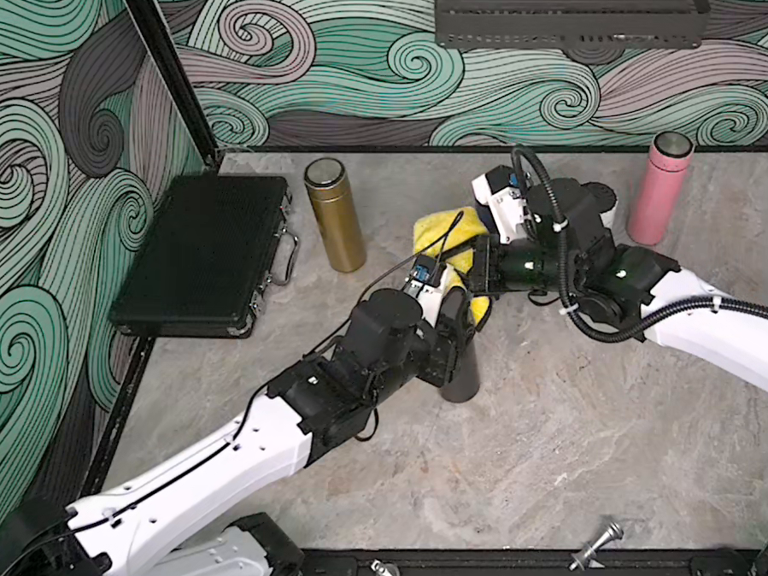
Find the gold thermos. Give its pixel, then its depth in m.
(326, 183), 0.898 m
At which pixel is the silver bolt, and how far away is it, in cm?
(613, 531), 77.2 cm
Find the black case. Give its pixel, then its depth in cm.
(208, 260), 100.2 cm
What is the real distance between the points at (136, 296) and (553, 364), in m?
0.655
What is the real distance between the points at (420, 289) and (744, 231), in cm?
68.5
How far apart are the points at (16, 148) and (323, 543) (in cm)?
62.3
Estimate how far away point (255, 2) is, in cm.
103.3
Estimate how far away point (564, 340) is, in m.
0.978
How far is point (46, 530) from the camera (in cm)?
41.8
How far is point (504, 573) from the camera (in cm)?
77.0
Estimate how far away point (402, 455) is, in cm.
85.9
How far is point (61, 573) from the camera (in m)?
0.464
